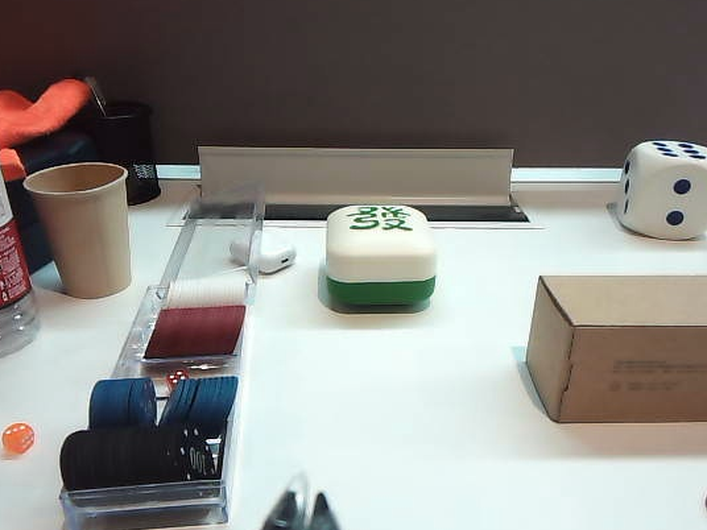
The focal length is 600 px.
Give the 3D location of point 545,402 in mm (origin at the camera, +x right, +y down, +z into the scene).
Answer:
(118, 85, 367)

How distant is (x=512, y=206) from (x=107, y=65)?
492 millimetres

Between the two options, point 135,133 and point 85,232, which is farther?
point 135,133

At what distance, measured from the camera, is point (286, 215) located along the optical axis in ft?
2.181

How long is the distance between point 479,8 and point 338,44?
6.30 inches

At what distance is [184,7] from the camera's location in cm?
66.7

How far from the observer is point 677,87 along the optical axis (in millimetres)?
704

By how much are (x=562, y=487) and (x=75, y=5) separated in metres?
0.676

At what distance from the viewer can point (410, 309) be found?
1.568ft

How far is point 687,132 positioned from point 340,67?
1.398 feet

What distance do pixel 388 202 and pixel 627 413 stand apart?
1.337 ft

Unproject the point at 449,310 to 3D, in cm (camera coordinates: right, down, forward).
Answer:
(7.6, 3.6, 47.6)

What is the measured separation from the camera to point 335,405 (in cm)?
37.1

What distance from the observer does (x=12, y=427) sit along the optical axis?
335 mm

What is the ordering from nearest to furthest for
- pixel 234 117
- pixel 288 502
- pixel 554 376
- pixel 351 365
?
pixel 288 502 → pixel 554 376 → pixel 351 365 → pixel 234 117

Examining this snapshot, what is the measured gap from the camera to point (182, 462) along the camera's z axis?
28.7cm

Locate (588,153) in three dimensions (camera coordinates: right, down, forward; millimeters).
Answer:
(291, -138, 742)

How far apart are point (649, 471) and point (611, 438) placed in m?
0.028

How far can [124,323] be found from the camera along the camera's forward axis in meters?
0.457

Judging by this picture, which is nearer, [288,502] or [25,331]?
[288,502]

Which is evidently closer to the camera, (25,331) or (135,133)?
(25,331)

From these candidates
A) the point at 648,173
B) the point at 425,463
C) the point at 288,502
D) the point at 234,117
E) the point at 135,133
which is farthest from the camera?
the point at 234,117

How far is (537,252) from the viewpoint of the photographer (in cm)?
57.8
